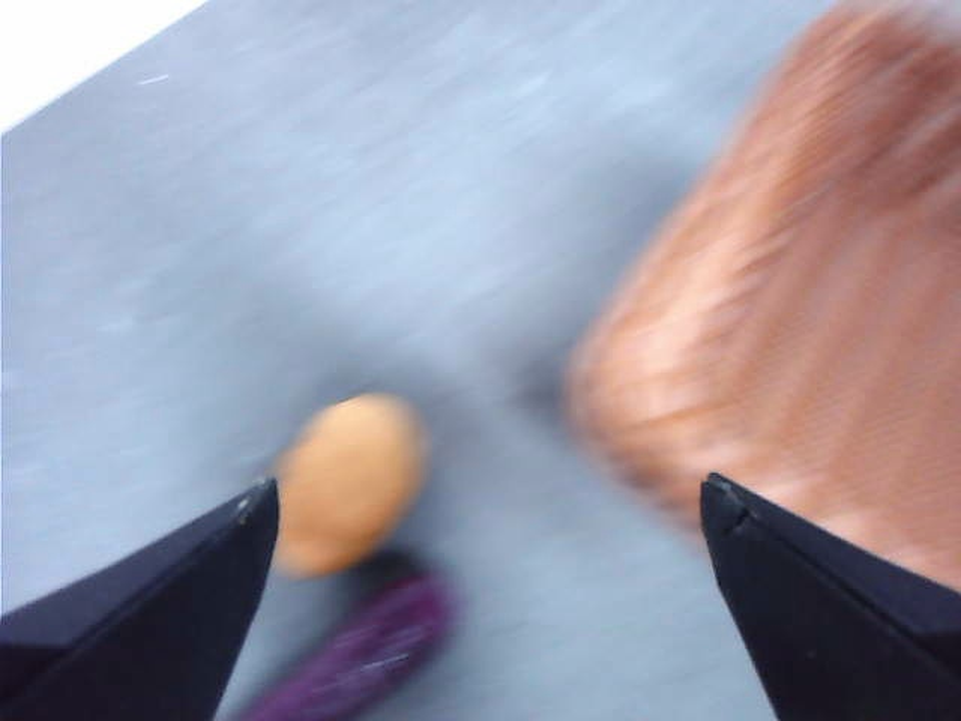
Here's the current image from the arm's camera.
remaining TCP advance to the tan potato at <352, 472>?

17.7 cm

Which way is the tan potato at <352, 472> from the fingertips, left or right, and how far?

left by 6.8 cm

